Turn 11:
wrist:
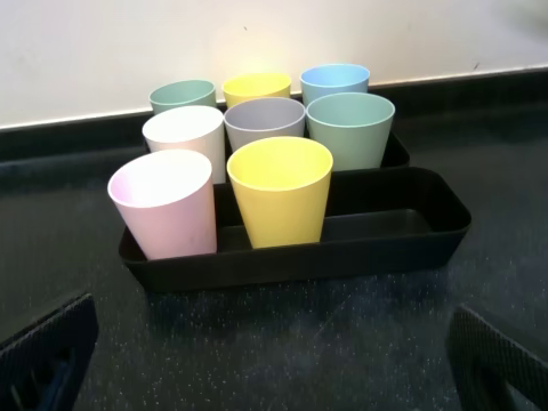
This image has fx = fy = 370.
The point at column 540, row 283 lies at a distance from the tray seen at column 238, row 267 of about 0.22m.
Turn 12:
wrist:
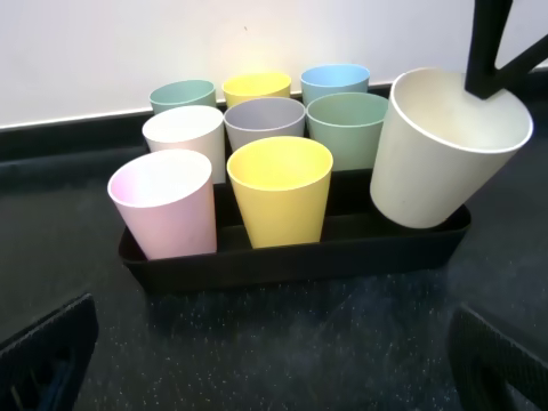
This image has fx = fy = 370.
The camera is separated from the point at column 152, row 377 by 0.23m.
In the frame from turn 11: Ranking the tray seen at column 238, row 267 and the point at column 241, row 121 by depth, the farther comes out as the point at column 241, row 121.
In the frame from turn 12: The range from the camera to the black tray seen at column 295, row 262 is 0.27m.
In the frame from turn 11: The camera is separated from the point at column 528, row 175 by 0.38m.
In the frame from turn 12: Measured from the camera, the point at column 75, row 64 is 0.45m away.
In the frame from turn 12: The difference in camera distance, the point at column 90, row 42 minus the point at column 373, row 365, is 0.20m.
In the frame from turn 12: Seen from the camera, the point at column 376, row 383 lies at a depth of 0.22m.
